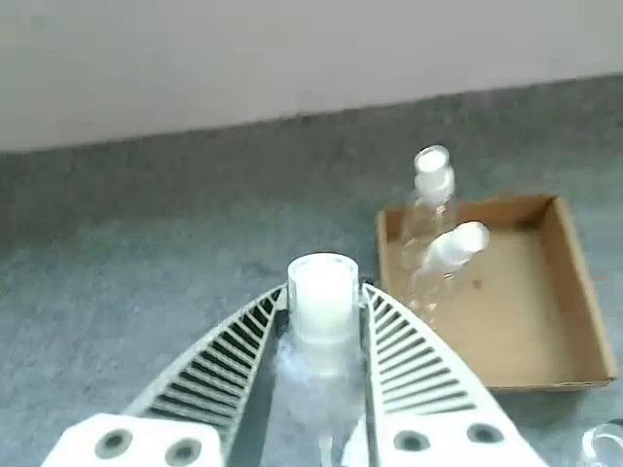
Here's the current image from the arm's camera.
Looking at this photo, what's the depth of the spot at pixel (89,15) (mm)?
387 mm.

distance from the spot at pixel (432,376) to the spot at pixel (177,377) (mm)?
54 mm.

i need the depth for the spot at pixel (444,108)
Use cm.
49.1 cm.

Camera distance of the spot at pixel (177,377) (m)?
0.093 m.

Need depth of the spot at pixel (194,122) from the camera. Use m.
0.501 m.

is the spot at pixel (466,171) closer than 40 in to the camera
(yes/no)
Yes.

